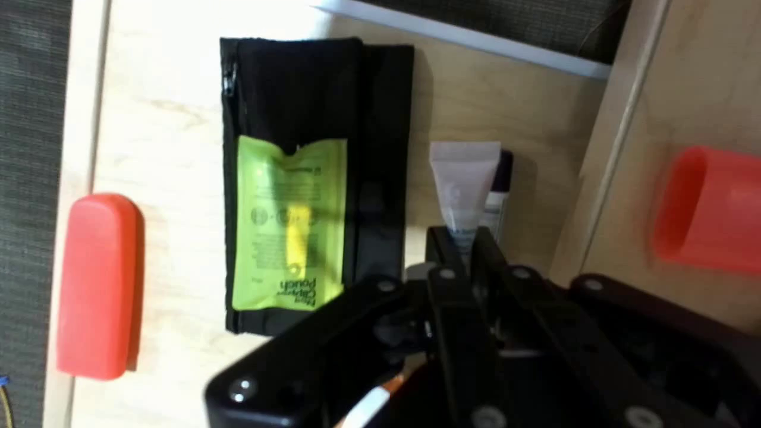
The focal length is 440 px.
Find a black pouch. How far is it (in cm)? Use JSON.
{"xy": [383, 106], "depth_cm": 23.5}
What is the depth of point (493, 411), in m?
0.070
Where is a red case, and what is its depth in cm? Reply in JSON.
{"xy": [95, 285], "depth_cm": 26.1}
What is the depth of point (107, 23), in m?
0.243
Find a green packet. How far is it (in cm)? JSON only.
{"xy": [291, 226], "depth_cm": 23.7}
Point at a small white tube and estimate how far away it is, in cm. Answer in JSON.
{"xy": [462, 179], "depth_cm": 16.4}
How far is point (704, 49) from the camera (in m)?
0.158
